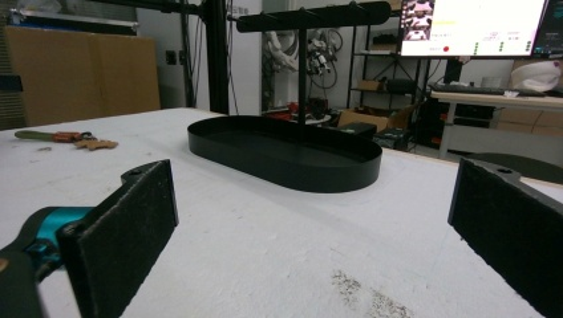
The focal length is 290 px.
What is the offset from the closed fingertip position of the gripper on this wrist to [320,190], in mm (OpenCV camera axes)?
(32, 23, 186)

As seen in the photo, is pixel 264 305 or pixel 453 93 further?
pixel 453 93

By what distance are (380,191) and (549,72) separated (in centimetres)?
155.1

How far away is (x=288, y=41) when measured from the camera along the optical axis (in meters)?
3.076

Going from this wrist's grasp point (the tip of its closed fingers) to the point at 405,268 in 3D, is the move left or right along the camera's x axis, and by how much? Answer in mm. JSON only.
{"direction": "right", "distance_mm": 74}

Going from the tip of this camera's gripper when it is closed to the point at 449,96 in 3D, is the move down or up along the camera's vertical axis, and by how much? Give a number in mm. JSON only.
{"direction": "up", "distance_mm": 284}

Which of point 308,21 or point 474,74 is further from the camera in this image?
point 474,74

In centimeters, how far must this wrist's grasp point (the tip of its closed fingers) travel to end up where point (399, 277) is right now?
11.8

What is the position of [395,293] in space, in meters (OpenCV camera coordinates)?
(0.068, 0.080, 0.171)

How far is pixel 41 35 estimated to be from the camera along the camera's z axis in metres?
1.635

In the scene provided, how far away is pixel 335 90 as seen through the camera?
3.604 meters

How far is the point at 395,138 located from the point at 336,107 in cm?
202.4

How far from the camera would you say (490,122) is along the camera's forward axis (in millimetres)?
2171

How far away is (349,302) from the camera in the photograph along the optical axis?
0.537 ft

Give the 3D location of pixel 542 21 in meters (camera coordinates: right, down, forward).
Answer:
(1.163, -0.615, 1.277)

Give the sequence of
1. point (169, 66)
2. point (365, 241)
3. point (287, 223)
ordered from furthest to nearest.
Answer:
point (169, 66), point (287, 223), point (365, 241)

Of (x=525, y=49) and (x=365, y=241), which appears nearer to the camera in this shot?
(x=365, y=241)

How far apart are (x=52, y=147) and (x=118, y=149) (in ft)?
0.335

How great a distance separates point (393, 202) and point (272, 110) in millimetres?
3089

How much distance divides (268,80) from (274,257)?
10.626ft

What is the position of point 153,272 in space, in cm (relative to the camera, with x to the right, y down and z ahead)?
(-8.1, 7.2, 18.2)

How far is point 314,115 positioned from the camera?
10.907 feet

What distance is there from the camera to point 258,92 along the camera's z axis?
297.4cm

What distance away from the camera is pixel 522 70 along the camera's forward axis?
1.368m

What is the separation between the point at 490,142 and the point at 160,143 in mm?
1768

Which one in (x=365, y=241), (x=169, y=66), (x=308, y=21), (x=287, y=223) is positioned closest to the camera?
(x=365, y=241)

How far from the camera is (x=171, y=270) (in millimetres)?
186
